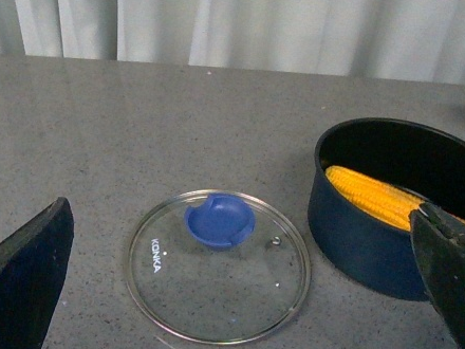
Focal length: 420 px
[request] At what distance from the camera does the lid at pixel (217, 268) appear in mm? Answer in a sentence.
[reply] In this image, the depth of the lid at pixel (217, 268) is roughly 379 mm.
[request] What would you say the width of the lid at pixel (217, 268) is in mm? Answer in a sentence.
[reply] The lid at pixel (217, 268) has a width of 164 mm.
